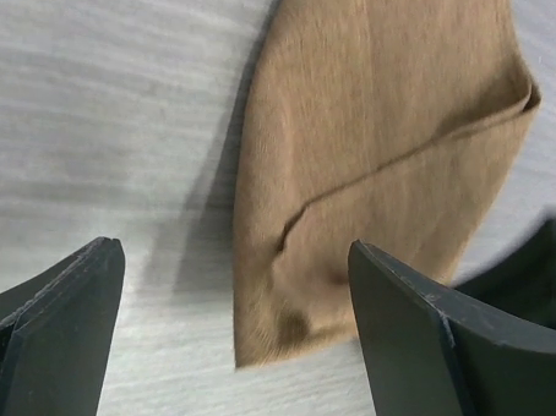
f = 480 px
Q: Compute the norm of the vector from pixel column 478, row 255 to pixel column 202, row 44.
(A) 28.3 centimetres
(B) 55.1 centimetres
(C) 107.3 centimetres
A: A
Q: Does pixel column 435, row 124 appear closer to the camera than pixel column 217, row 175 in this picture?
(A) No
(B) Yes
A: A
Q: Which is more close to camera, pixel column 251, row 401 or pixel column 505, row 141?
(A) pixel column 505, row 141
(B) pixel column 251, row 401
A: B
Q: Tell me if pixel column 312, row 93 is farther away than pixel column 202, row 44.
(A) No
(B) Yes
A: B
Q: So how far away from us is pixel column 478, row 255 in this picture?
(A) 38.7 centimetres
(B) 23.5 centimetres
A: A
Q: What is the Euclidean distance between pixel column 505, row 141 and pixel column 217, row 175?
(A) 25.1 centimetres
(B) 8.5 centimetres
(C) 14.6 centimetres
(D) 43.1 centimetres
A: A
